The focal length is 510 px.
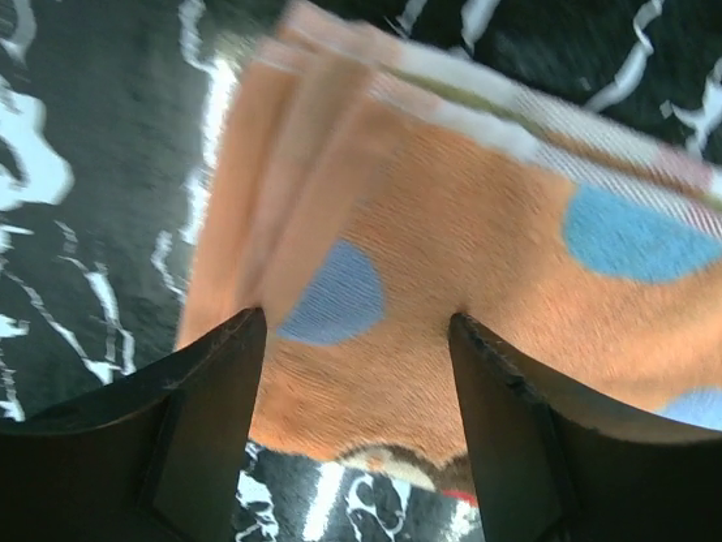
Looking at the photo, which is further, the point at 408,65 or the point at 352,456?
the point at 352,456

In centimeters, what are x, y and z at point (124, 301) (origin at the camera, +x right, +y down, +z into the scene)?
(-7.4, 1.0, 15.9)

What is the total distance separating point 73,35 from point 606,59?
134 millimetres

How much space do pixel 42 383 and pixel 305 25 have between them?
147 millimetres

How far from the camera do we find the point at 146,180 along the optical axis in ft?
0.463

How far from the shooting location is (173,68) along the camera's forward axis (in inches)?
5.02

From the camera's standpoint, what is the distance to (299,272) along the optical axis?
14.4cm

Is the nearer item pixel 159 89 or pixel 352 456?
pixel 159 89

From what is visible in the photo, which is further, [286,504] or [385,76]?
[286,504]

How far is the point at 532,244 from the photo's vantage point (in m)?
0.138

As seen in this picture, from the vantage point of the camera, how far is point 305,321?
0.150 m

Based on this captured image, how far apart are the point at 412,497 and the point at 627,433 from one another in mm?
149

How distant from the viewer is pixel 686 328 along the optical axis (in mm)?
148

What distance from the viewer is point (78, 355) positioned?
169 millimetres

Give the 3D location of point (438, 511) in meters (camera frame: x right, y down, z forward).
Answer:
(0.031, 0.097, 0.205)

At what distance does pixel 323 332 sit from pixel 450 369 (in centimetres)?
4.1

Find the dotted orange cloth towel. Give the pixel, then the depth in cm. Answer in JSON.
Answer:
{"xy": [464, 245], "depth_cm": 14.0}

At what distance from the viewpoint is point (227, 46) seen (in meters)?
0.125
